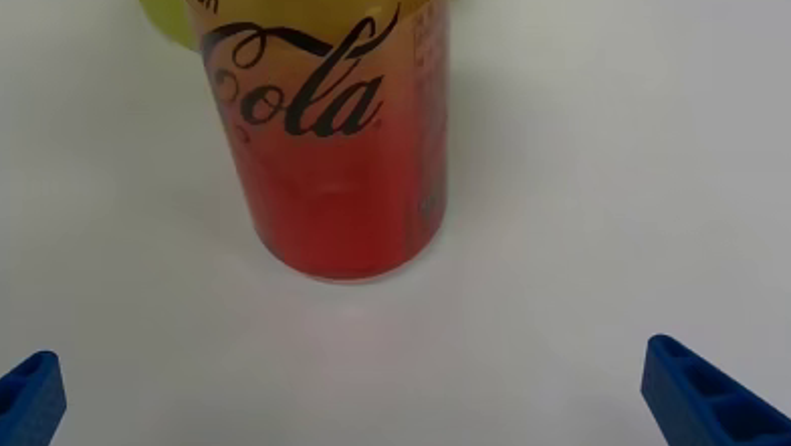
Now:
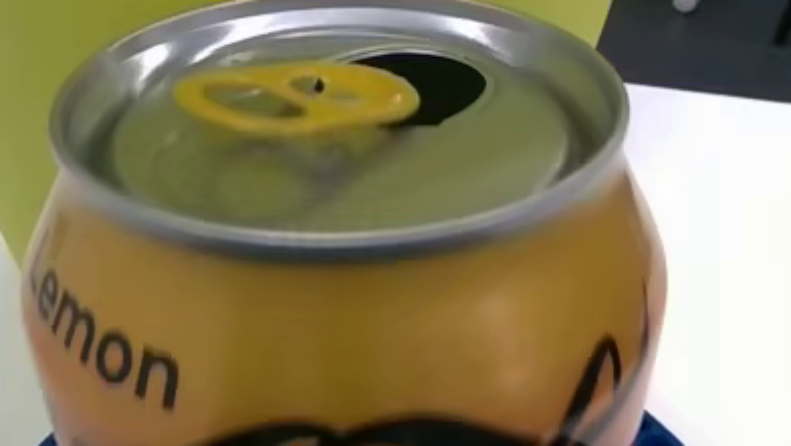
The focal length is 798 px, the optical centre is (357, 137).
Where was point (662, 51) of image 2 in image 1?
out of view
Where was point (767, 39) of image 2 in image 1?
out of view
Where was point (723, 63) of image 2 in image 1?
out of view
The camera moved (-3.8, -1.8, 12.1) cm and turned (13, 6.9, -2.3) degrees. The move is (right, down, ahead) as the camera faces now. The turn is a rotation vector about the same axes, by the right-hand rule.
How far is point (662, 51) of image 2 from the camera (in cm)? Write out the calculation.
Match in image 1: out of view, so can't triangulate
Depth ≈ 162.9 cm
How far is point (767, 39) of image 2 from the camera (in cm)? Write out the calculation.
Match in image 1: out of view, so can't triangulate
Depth ≈ 166.4 cm
